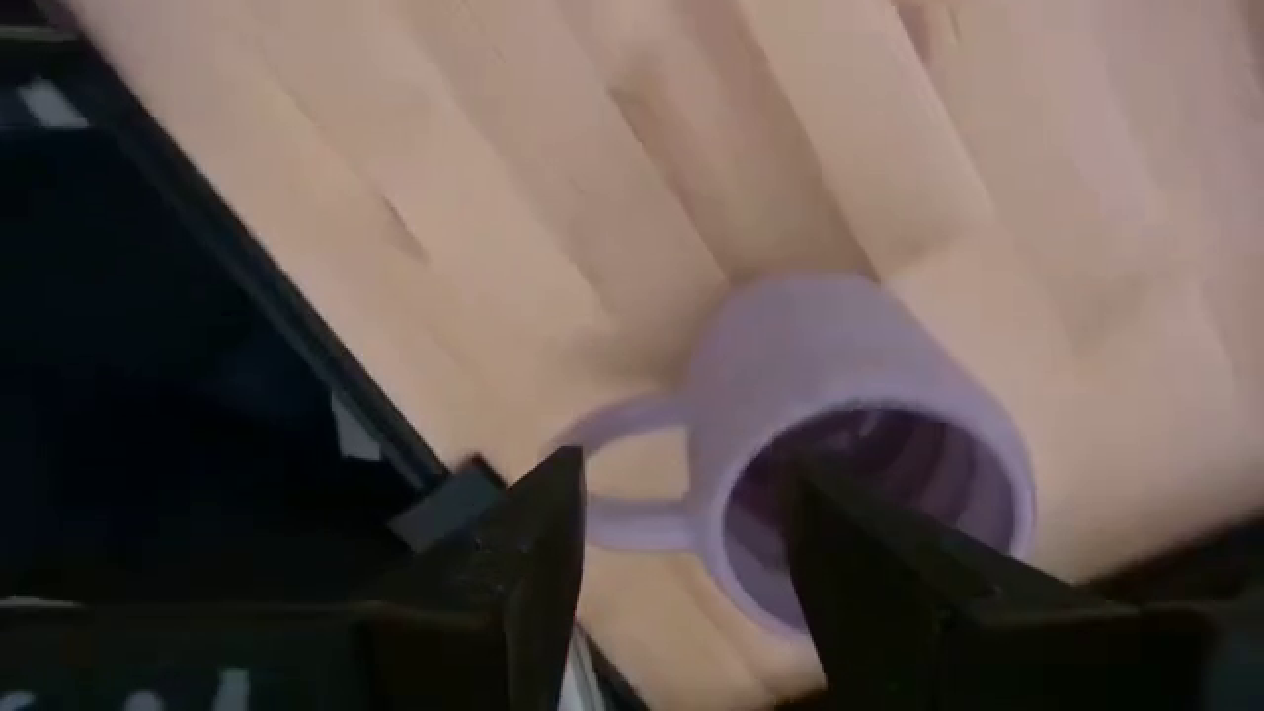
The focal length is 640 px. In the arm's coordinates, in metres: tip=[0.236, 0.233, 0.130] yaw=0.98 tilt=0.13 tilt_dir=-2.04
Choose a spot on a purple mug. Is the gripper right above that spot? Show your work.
Purple mug: at (822, 374)
Where the gripper would land: (704, 271)
Gap right in the image ≈ 0.029 m
Gap up in the image ≈ -0.002 m
Image right, in the arm's axes = (cos(yaw), sin(yaw)) = (cos(0.98), sin(0.98)) = (0.557, 0.830)
Image up, in the arm's axes = (-sin(yaw), cos(yaw)) = (-0.830, 0.557)
Move = gap right × image right + gap up × image up = 0.029 × (0.557, 0.830) + (-0.002) × (-0.830, 0.557) = (0.018, 0.023) m
Goal = tip + move = (0.236, 0.233) + (0.018, 0.023) = (0.254, 0.256) m
Distance to move = √(0.018² + 0.023²) = 0.029 m
Lined up (within 0.02 m)? 0.029 ≥ 0.02, so no
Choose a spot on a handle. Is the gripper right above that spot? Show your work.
Handle: at (629, 524)
Where the gripper would land: (704, 271)
Gap right in the image ≈ -0.016 m
Gap up in the image ≈ -0.046 m
Image right, in the arm's axes = (cos(yaw), sin(yaw)) = (cos(0.98), sin(0.98)) = (0.557, 0.830)
Image up, in the arm's axes = (-sin(yaw), cos(yaw)) = (-0.830, 0.557)
Move = gap right × image right + gap up × image up = -0.016 × (0.557, 0.830) + (-0.046) × (-0.830, 0.557) = (0.029, -0.039) m
Goal = tip + move = (0.236, 0.233) + (0.029, -0.039) = (0.265, 0.194) m
Distance to move = √(0.029² + (-0.039)²) = 0.049 m
Lined up (within 0.02 m)? 0.049 ≥ 0.02, so no
